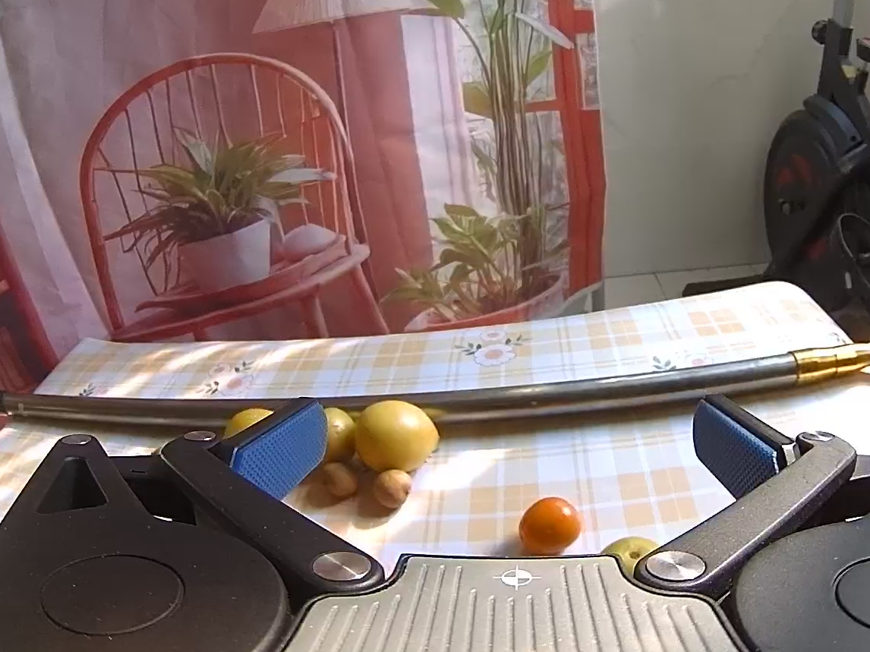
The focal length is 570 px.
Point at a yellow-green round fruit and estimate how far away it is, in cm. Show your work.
Location: (394, 433)
Endpoints: (354, 436), (438, 436)
Size in the image = 438 - 354 = 84 px
Real size: about 6.2 cm
Distance = focal length * real size / size in the image = 570 * 6.2 / 84 = 42.1 cm
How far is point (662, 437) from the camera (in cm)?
41.1
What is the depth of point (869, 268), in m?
0.693
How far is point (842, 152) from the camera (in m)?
0.976
